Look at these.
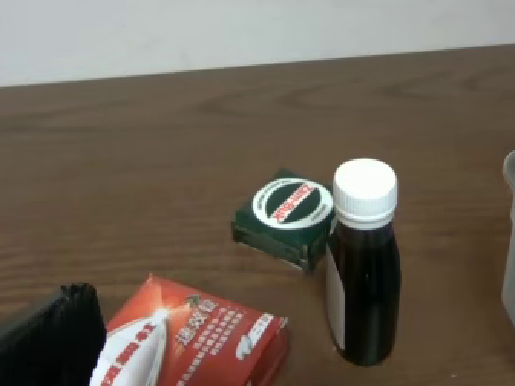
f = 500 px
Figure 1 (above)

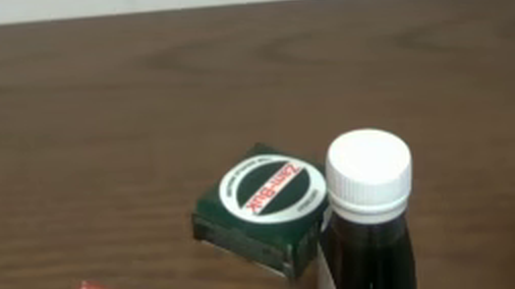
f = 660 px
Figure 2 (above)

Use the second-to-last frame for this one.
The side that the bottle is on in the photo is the right.
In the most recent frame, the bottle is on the right.
